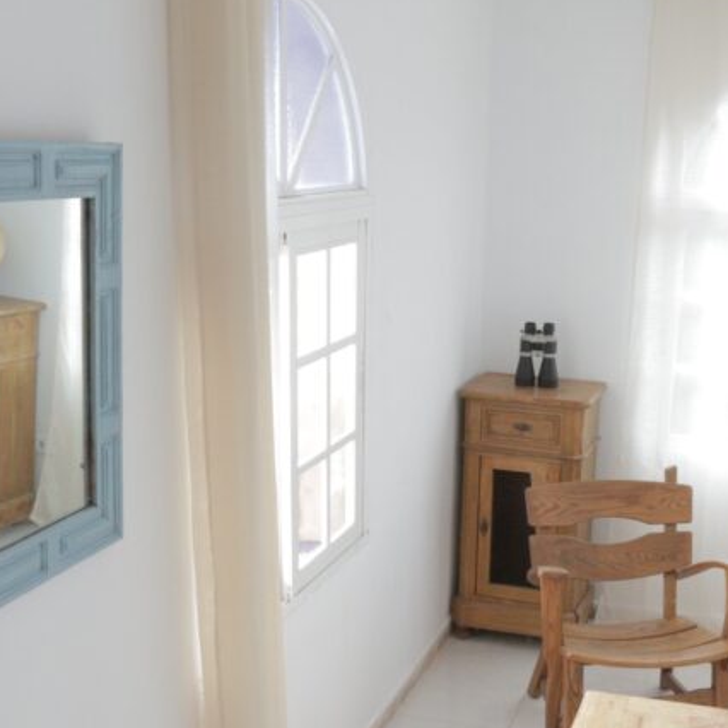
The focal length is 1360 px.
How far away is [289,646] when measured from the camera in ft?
11.3

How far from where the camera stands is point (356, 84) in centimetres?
372

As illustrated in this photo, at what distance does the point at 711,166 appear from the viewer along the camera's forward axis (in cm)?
500

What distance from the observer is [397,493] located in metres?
4.38

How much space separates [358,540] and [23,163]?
2.12 meters

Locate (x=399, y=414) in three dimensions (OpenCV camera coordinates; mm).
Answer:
(113, 163, 4330)

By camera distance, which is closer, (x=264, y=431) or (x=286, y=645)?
(x=264, y=431)

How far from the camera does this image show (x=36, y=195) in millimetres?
2132

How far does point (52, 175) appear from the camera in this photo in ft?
7.11

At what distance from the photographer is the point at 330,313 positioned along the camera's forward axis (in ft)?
12.2

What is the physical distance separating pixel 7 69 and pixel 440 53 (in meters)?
2.56

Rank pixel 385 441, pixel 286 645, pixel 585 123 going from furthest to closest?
pixel 585 123, pixel 385 441, pixel 286 645

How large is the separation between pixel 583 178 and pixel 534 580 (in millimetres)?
1656

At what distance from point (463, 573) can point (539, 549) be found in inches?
29.2

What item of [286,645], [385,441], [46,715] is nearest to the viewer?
[46,715]

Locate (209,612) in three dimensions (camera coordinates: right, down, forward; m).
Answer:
(-0.31, 0.50, 2.74)

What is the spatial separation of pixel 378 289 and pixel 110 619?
1.76 m

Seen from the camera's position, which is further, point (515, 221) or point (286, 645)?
point (515, 221)

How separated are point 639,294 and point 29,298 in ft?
11.0

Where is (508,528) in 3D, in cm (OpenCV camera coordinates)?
(55, 63, 511)

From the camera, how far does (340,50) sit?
3.58 meters

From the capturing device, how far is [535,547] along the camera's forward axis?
14.5 ft

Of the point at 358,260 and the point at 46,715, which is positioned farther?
the point at 358,260
